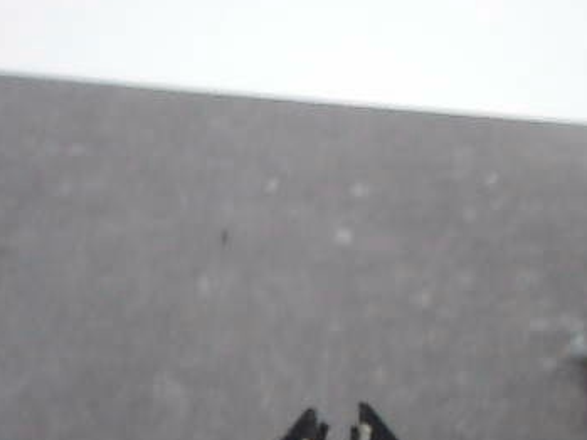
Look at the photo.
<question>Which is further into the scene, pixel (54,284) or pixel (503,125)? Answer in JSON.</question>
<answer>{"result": "pixel (503,125)"}</answer>
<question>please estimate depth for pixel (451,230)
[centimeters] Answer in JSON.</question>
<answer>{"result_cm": 52.8}</answer>
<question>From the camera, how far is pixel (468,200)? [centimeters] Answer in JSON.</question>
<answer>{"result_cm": 57.5}</answer>
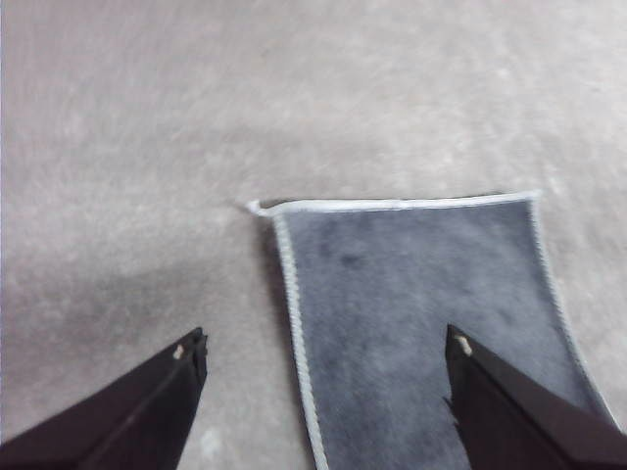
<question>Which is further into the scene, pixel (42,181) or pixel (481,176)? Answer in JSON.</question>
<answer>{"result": "pixel (481,176)"}</answer>
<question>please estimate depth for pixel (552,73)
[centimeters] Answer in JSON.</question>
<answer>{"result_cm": 51.2}</answer>
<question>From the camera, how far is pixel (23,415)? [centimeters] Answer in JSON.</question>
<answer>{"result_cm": 16.4}</answer>
